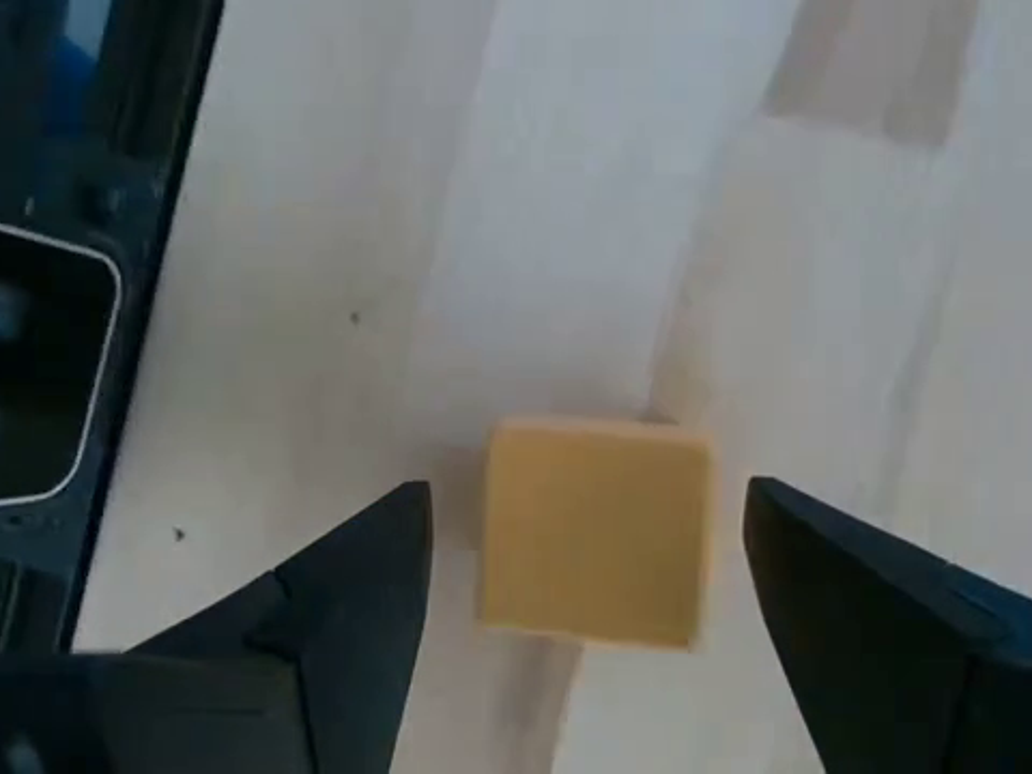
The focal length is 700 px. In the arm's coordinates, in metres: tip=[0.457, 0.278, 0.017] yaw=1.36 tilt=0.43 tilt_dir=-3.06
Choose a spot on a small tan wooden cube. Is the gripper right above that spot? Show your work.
Small tan wooden cube: at (596, 529)
Spot straight below the gripper: (597, 506)
Error right in the image ≈ 0.000 m
Error up in the image ≈ -0.001 m
Image right, in the arm's axes = (cos(yaw), sin(yaw)) = (cos(1.36), sin(1.36)) = (0.209, 0.978)
Image up, in the arm's axes = (-sin(yaw), cos(yaw)) = (-0.978, 0.209)
Move = error right × image right + error up × image up = 0.000 × (0.209, 0.978) + (-0.001) × (-0.978, 0.209) = (0.001, 0.000) m
New position = tip + move = (0.457, 0.278) + (0.001, 0.000) = (0.458, 0.278) m
Distance to move = √(0.001² + 0.000²) = 0.001 m
Lined up (within 0.02 m)? 0.001 < 0.02, so yes
